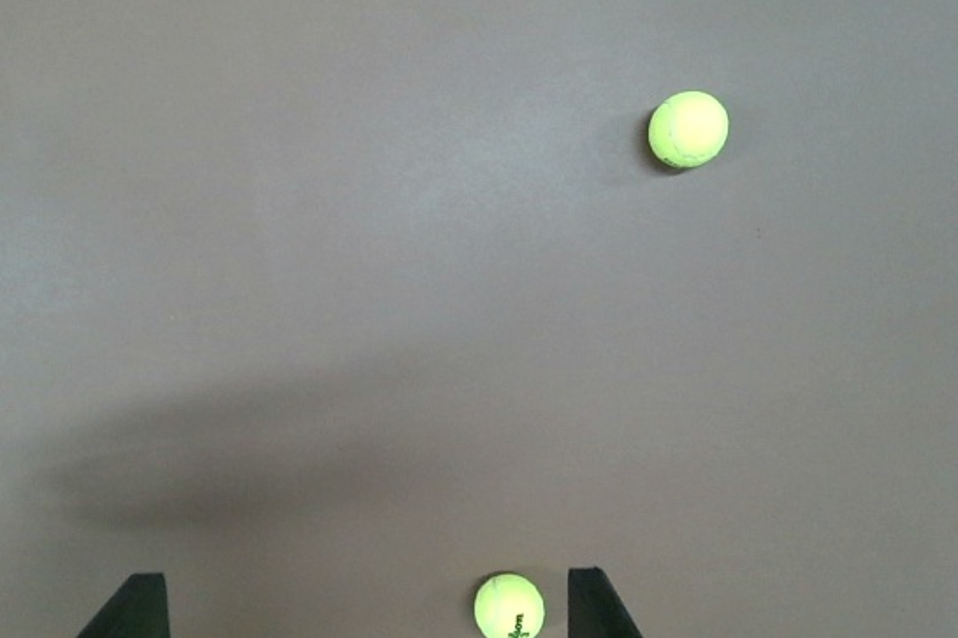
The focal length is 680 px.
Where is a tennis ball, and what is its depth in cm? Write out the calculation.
Location: (688, 127)
Edges: (649, 130), (726, 130)
Apparent span = 726 - 649 = 77 px
Physical span: about 6.4 cm
Depth = focal length * physical span / apparent span = 680 * 6.4 / 77 = 56.5 cm
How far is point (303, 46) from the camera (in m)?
0.63
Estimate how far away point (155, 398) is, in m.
0.68
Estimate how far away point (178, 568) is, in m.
0.70
